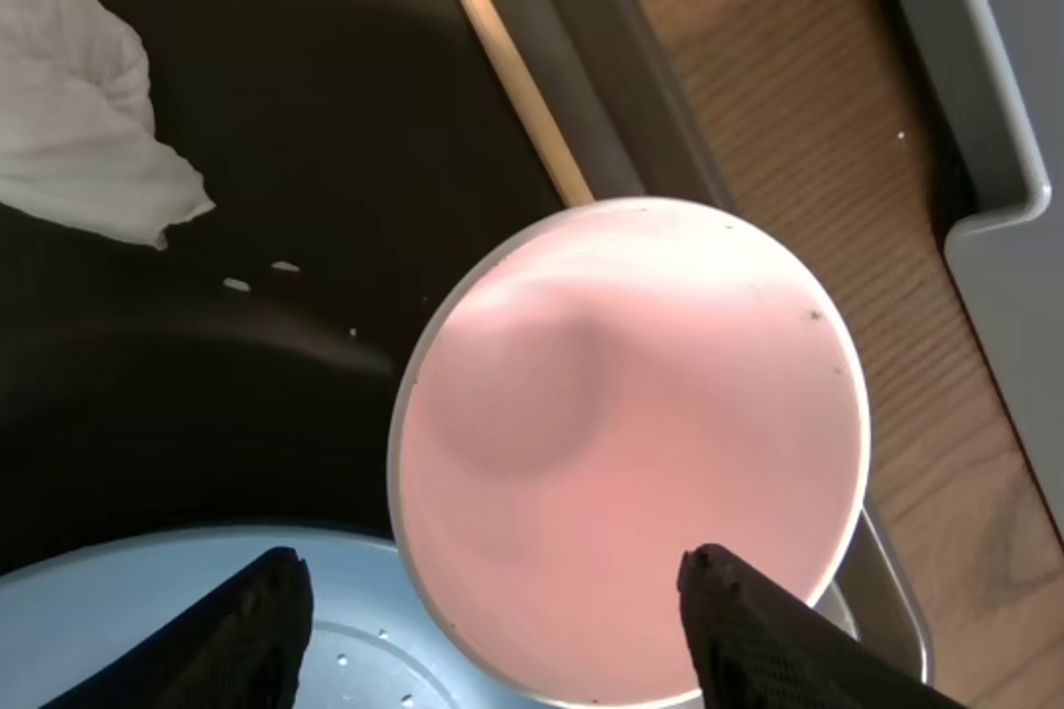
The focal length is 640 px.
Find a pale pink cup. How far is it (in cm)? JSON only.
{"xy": [631, 420], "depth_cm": 15.5}
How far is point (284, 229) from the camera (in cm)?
15.9
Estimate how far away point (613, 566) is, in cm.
12.5
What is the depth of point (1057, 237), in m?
0.171
